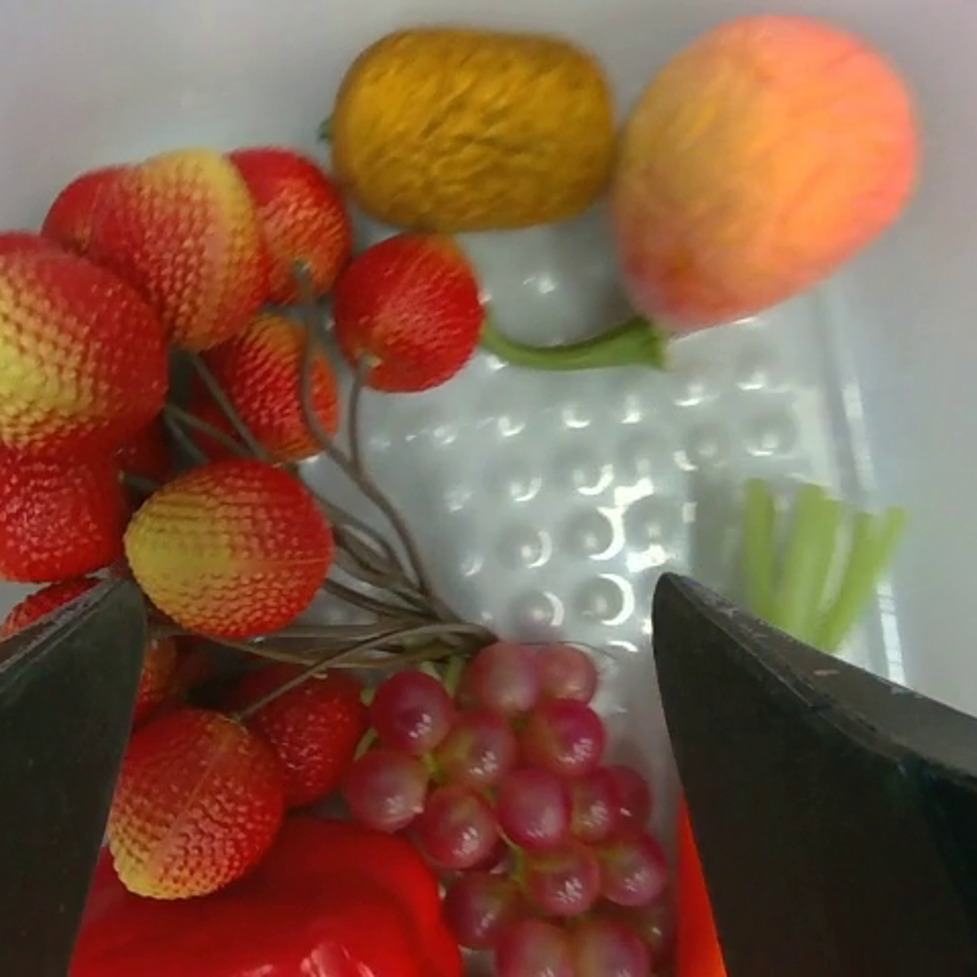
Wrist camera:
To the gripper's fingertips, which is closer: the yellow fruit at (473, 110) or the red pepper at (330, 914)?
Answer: The red pepper.
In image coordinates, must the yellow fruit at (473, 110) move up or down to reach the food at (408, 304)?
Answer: Down.
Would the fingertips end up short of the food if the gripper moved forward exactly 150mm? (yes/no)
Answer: No.
